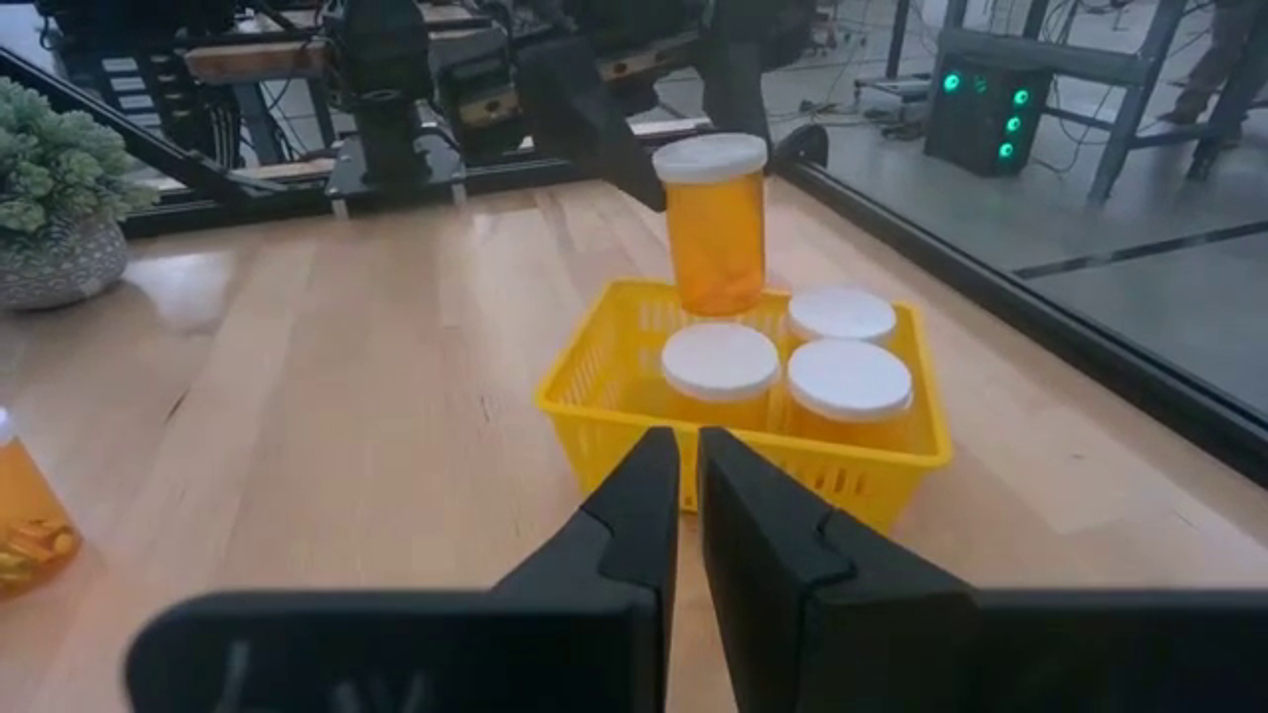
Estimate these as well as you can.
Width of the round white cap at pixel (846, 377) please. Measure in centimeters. 4.4
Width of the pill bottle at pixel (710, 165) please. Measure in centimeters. 3.8
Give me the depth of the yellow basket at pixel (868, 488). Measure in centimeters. 23.0
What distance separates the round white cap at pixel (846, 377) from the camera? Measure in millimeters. 239
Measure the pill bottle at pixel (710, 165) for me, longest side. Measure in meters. 0.074
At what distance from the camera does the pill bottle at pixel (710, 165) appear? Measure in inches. 9.5
